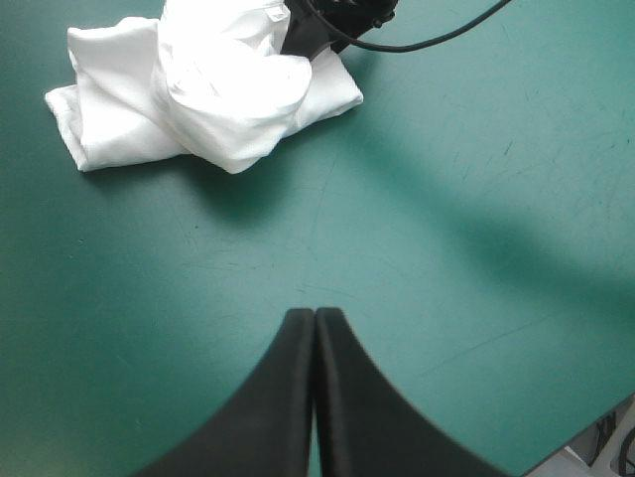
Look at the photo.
quick q: pixel (515, 414) farther from cam than pixel (595, 55)? (yes/no) Answer: No.
So how far away from us is pixel (438, 108) in this picture? Tell me briefly. Answer: 47.6 cm from the camera.
Measure how far pixel (515, 414) and pixel (143, 133) are from each other. Tell me briefly. Answer: They're about 37.0 cm apart.
Where along the depth axis is pixel (332, 71), counting from the camera? Tell me briefly. Answer: Pixel (332, 71) sits about 43.8 cm away.
At what distance from the camera does pixel (143, 133) appear? Tell me briefly. Answer: Pixel (143, 133) sits about 39.8 cm away.
what's the real distance pixel (343, 76) to pixel (595, 55)
Tell me briefly. Answer: I'd say 28.4 cm.
Estimate how far from the lens pixel (343, 76) is. Tell me briefly. Answer: 44.2 cm from the camera.
